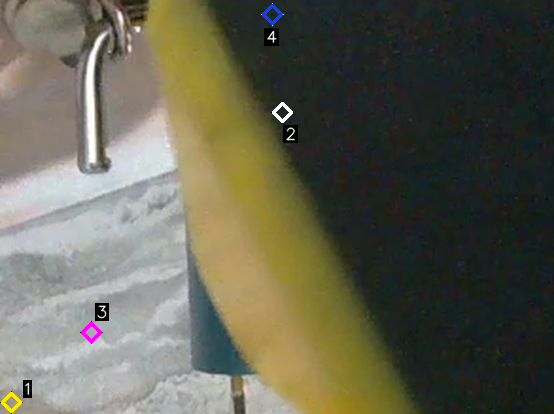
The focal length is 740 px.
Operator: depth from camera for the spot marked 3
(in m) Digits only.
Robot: 0.131
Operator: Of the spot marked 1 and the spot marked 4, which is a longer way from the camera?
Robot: spot marked 1
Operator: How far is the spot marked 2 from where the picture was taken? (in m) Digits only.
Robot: 0.040
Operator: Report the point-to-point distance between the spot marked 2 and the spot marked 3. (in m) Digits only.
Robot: 0.101
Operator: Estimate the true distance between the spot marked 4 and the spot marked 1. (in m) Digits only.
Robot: 0.102
